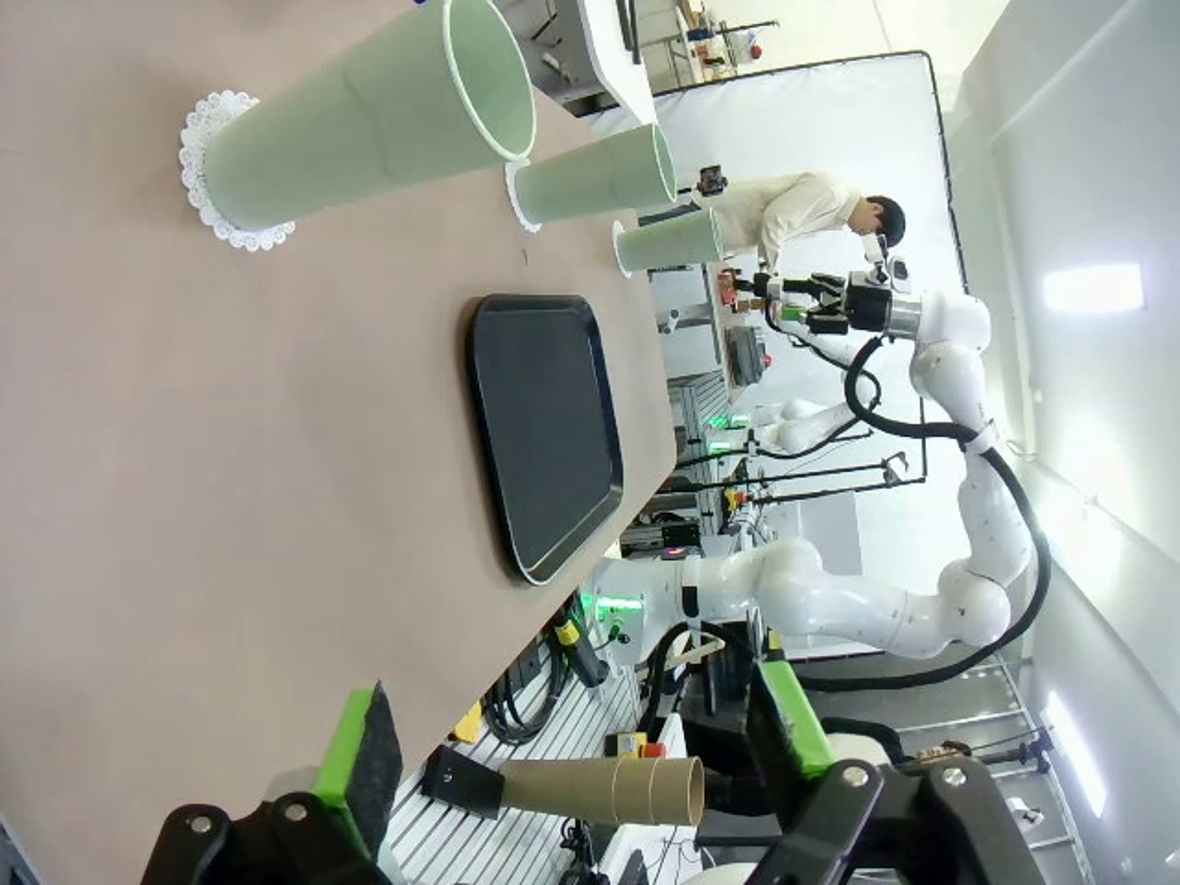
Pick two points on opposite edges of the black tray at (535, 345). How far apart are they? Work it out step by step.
True size ≈ 27.9 cm
Opposite edges: (523, 297), (572, 554)
Size in the image = √((572 - 523)² + (554 - 297)²) = 262 px
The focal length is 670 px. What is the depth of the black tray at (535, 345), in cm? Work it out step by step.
Distance = focal length × true size / size in the image = 670 × 27.9 / 262 = 71.3 cm
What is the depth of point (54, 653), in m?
0.19
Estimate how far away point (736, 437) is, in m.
2.81
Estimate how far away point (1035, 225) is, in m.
3.40
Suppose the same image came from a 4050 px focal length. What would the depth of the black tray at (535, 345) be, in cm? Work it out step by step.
Distance = focal length × true size / size in the image = 4050 × 27.9 / 262 = 431.3 cm
